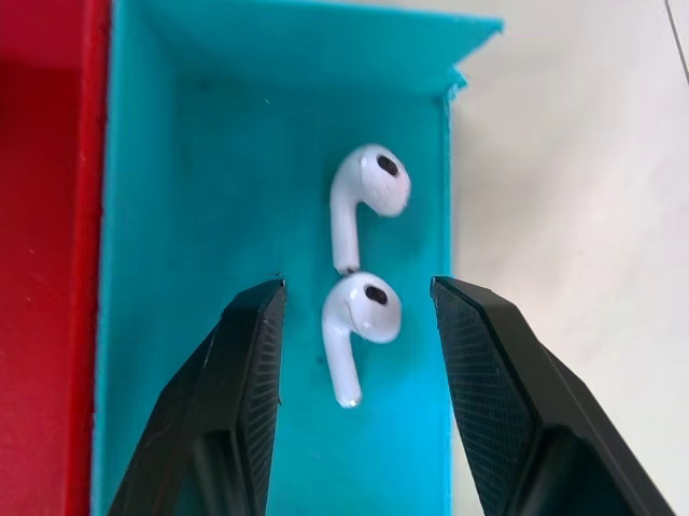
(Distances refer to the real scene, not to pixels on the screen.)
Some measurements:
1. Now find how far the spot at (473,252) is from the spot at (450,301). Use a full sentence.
The distance from the spot at (450,301) to the spot at (473,252) is 0.045 meters.
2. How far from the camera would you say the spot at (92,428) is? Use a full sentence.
The distance between the camera and the spot at (92,428) comes out to 0.083 meters.
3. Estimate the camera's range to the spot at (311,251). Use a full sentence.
The distance from the camera to the spot at (311,251) is 0.123 meters.
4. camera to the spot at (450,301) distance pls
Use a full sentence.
The distance from the camera to the spot at (450,301) is 0.091 meters.
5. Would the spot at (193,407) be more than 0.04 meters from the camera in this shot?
Yes.
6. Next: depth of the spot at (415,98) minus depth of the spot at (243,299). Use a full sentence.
The camera's distance to the spot at (415,98) is greater than its distance to the spot at (243,299) by 0.042 meters.
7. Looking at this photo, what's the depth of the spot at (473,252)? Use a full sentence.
The camera sees the spot at (473,252) at a depth of 0.131 meters.
